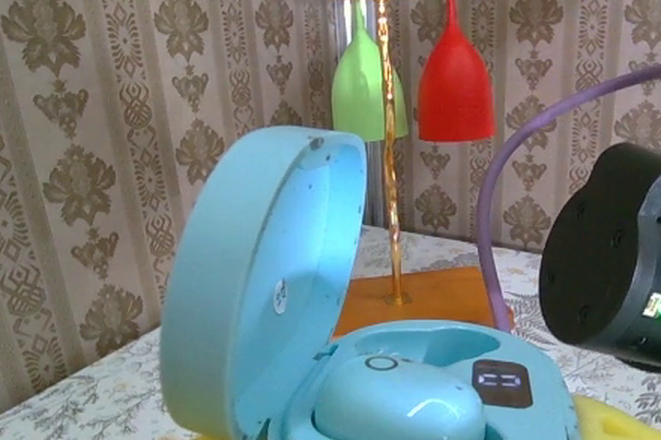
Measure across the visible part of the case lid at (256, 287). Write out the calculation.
Actual span: about 3.7 cm
Opposite edges: (209, 436), (308, 127)
Apparent span = sqrt((308 - 209)^2 + (436 - 127)^2) = 324 px
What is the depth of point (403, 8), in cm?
80.5
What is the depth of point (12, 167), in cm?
47.1
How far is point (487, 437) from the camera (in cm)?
7.2
